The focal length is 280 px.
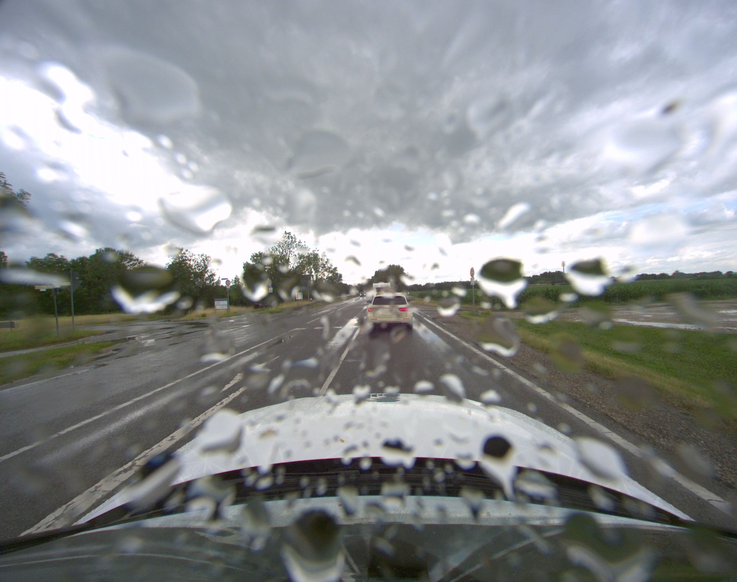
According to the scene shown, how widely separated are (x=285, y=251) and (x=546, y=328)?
4023cm

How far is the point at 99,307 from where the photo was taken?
149ft

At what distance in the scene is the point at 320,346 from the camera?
26.4 feet

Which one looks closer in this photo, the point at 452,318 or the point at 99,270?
the point at 452,318

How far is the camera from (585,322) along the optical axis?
13.5 meters

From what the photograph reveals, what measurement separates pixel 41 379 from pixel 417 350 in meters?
8.66

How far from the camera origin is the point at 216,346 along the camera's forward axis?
29.2 feet

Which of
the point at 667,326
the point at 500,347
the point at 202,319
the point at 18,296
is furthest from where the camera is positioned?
the point at 18,296

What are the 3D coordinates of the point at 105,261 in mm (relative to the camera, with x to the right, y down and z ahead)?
(-43652, -4563, 44963)

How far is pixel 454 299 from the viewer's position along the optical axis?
3883 cm

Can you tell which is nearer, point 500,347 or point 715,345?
point 500,347

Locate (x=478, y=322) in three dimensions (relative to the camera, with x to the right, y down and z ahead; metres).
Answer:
(4.99, 1.58, 13.14)

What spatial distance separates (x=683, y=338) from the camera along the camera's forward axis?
9.37 metres

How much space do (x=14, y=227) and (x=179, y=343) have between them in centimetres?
792

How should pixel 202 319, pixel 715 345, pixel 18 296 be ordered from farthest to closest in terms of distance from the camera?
pixel 18 296
pixel 202 319
pixel 715 345

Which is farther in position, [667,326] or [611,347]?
[667,326]

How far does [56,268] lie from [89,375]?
61.1m

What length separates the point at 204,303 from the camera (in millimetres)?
47020

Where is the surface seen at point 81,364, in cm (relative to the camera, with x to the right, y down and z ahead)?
(-854, 216, 807)

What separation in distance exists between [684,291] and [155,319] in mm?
63590

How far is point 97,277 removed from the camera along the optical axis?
52.4 m

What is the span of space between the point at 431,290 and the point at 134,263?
5981cm

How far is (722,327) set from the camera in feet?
37.1
